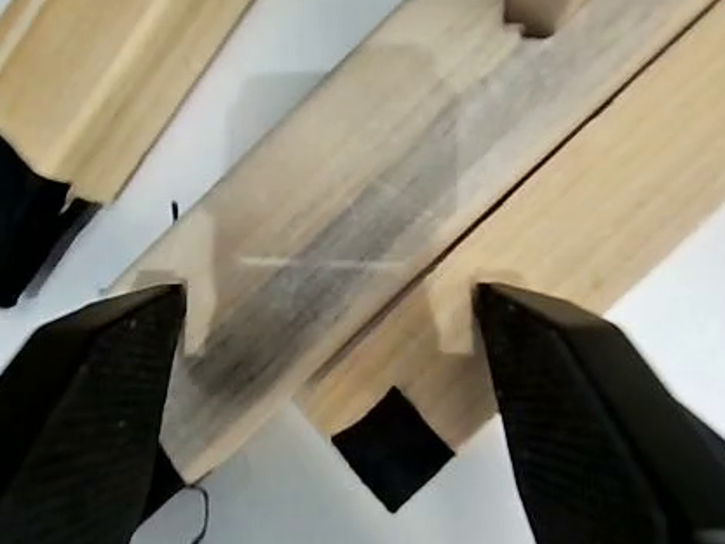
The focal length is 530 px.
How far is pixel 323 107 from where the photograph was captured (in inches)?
4.23

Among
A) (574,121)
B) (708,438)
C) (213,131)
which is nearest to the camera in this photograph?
(708,438)

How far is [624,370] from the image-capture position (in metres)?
0.067

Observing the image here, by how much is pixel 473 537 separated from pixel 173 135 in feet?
0.376

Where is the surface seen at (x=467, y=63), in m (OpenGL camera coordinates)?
(0.020, 0.040, -0.103)

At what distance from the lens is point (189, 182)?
0.130m

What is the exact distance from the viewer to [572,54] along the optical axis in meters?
0.100

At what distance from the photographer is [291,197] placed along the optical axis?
105 millimetres

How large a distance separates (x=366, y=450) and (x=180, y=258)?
0.177ft

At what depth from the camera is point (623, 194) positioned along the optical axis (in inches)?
3.97

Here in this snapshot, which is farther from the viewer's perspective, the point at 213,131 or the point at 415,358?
the point at 213,131

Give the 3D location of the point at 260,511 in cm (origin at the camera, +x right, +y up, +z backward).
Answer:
(-2.1, -5.0, -10.9)

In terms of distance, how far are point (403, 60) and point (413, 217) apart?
3.2 cm

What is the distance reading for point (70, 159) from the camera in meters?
0.113

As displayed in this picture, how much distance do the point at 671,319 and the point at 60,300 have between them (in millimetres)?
137

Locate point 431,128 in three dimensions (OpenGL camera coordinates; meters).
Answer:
(0.013, 0.028, -0.102)

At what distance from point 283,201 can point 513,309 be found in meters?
0.049

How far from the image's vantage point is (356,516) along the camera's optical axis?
0.348ft

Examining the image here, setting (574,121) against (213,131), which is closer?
(574,121)

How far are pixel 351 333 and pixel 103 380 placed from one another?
46mm

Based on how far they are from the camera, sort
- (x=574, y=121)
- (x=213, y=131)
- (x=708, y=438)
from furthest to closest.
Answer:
(x=213, y=131), (x=574, y=121), (x=708, y=438)

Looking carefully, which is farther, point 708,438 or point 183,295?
point 183,295

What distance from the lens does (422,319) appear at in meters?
0.103
